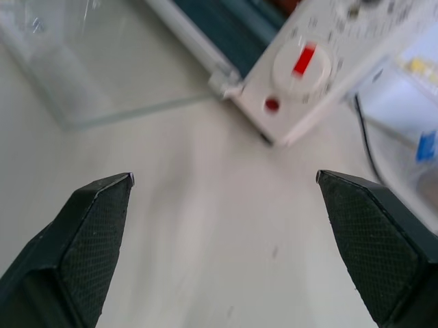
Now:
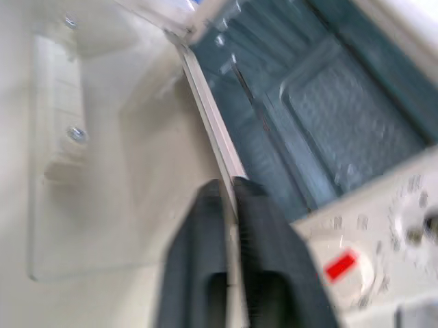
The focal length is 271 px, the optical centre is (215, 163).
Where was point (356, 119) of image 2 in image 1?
out of view
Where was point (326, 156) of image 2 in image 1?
hidden
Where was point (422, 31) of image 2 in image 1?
out of view
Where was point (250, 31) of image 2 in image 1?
out of view
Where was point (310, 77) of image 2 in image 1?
out of view
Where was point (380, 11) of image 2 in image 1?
out of view
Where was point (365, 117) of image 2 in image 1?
out of view
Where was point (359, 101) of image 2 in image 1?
out of view
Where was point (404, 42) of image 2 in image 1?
out of view
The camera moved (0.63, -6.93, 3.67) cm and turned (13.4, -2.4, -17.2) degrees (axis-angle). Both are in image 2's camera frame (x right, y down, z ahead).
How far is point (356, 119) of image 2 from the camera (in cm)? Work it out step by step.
In image 1: out of view, so can't triangulate
Depth by eye ≈ 37.2 cm
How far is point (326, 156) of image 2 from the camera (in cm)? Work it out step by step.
In image 1: hidden, so can't triangulate
Depth by eye ≈ 39.5 cm
